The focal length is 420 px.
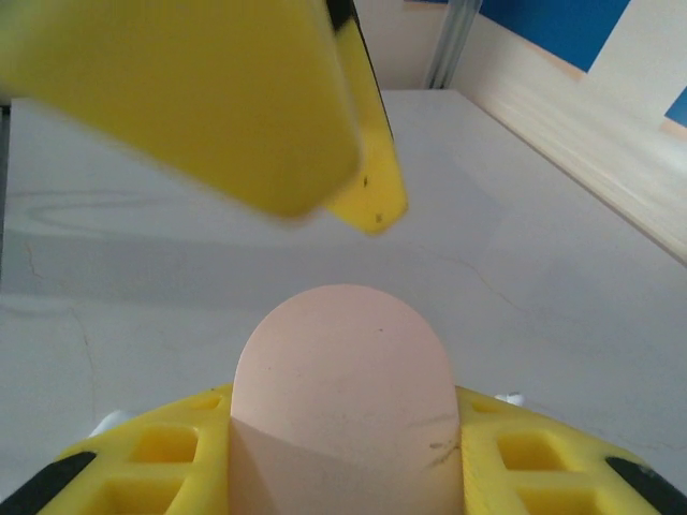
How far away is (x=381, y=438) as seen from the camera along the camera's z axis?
2.71 inches

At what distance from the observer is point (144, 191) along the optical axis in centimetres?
43.4

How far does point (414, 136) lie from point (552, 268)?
28.7 centimetres

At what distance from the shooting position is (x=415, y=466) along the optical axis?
0.060 m

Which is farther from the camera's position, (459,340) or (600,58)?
(600,58)

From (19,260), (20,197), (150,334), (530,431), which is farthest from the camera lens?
(20,197)

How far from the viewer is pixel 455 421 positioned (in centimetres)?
7.3

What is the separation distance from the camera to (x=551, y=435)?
0.067 m

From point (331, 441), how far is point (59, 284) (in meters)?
0.349

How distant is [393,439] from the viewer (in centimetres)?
6.9

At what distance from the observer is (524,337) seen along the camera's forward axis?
39.0 centimetres

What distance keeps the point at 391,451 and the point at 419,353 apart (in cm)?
1.7

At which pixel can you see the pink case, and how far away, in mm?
(344, 408), 70 mm

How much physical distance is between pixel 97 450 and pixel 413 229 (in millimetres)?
432

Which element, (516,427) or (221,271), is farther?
(221,271)

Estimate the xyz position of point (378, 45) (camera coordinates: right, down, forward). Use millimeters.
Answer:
(65, -375, 741)

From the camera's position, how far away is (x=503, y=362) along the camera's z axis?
365 mm

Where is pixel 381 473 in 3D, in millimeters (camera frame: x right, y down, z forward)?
(7, 35, 68)
